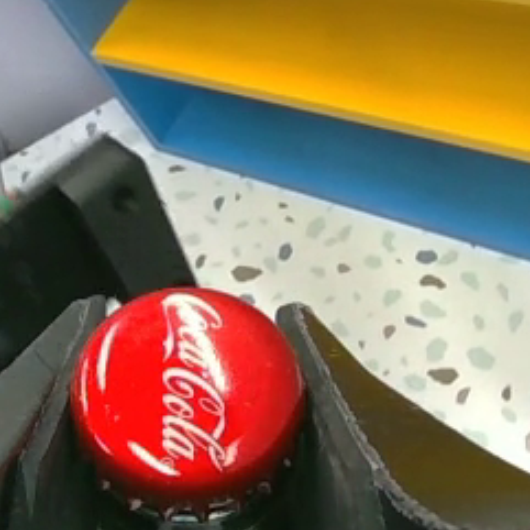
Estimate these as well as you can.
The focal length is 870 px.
[request] Hey, how wide's the red cap, in inches?
[reply] About 1.0 inches.
[request] How far is the red cap from me, looking through this camera, in inches?
[reply] About 3.8 inches.
